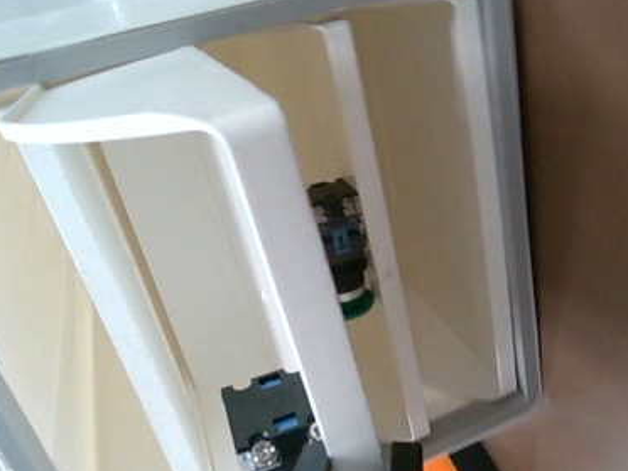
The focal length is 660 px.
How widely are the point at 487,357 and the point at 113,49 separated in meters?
0.281

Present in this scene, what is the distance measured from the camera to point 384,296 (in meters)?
0.351

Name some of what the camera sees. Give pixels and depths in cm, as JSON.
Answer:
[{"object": "off-white lip", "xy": [303, 269], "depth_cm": 13.9}]

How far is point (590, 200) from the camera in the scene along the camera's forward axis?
0.303 metres

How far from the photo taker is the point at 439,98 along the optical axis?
14.16 inches

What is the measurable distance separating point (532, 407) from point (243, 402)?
0.269 metres

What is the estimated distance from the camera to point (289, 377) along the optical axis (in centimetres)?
21.0

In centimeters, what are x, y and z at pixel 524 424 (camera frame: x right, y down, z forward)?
(15.1, 13.6, 45.1)

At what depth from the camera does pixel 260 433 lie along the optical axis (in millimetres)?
189

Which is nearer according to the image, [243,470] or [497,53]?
[243,470]

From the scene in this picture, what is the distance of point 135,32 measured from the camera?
271mm

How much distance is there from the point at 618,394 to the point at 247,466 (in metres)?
0.230

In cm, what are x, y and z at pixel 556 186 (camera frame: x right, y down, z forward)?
(12.6, -2.6, 32.8)

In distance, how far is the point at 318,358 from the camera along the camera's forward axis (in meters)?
0.144

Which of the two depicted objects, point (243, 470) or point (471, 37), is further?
point (471, 37)

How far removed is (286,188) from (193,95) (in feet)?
0.142

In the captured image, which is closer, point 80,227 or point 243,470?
point 243,470

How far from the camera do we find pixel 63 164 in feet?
0.936
